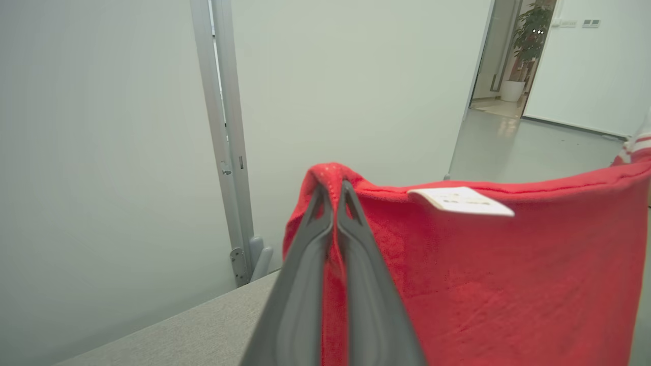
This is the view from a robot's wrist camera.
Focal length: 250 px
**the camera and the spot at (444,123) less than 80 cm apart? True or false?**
False.

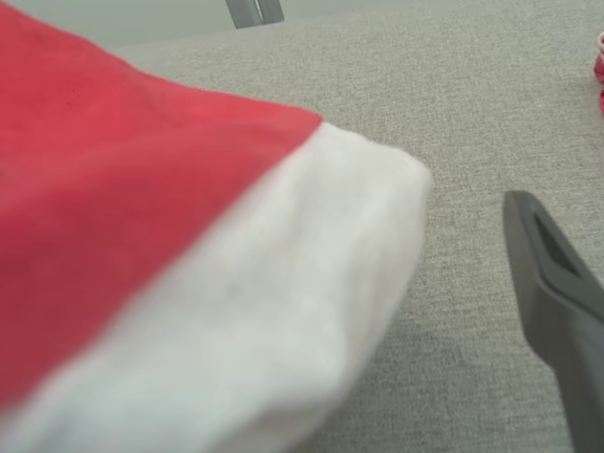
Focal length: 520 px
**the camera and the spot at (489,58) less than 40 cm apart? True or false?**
True.

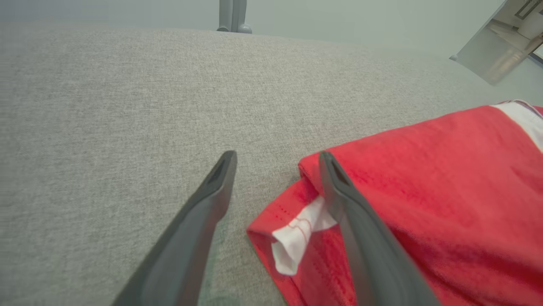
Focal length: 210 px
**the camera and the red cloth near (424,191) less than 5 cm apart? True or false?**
False.

